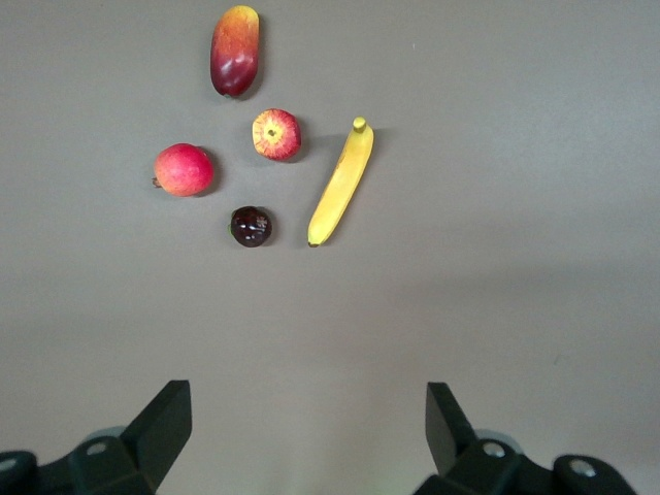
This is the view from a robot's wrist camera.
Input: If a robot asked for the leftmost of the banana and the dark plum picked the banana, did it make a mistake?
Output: yes
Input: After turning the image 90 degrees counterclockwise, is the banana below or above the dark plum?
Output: above
